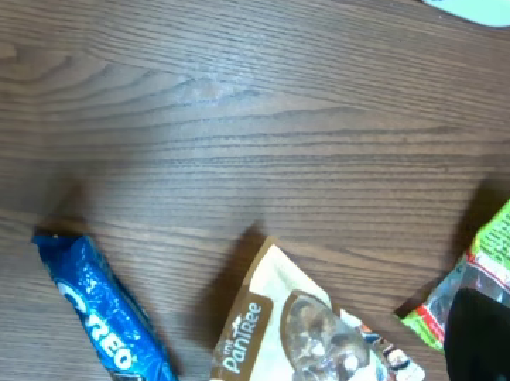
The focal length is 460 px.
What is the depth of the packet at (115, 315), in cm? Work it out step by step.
Actual size ≈ 4.0 cm
Endpoints: (87, 333), (136, 304)
Apparent size = √((136 − 87)² + (333 − 304)²) = 57 px
Distance from the camera = focal length × actual size / apparent size = 460 × 4.0 / 57 = 32.3 cm
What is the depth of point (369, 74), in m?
0.38
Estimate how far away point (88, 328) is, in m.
0.33
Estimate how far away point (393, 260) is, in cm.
41.0
